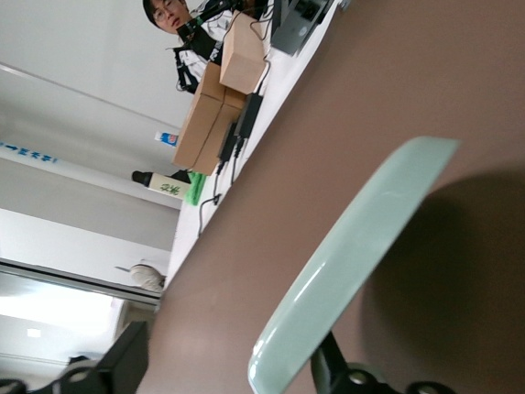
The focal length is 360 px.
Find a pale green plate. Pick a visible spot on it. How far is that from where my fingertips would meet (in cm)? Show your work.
Where the fingertips would meet: pixel (228, 336), depth ~ 16.4 cm
Pale green plate: pixel (371, 223), depth ~ 15.7 cm
Ahead = object depth - fingertip depth = 15.7 - 16.4 = -0.7 cm
Right of the fingertips ~ 6.4 cm
Down from the fingertips ~ -5.3 cm
Straight-line distance = sqrt(ahead**2 + right**2 + down**2) = sqrt((-0.7)**2 + 6.4**2 + (-5.3)**2) = 8.3 cm
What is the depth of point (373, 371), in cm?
24.9
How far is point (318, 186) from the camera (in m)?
0.424
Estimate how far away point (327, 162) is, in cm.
42.1
